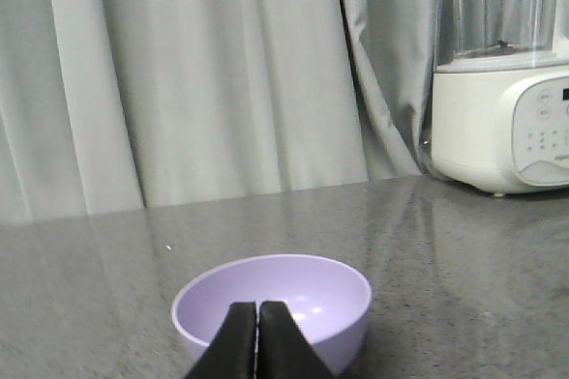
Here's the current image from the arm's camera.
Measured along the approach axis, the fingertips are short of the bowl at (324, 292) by 220 mm.
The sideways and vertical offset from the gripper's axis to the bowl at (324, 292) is 52 mm to the right and 115 mm down.
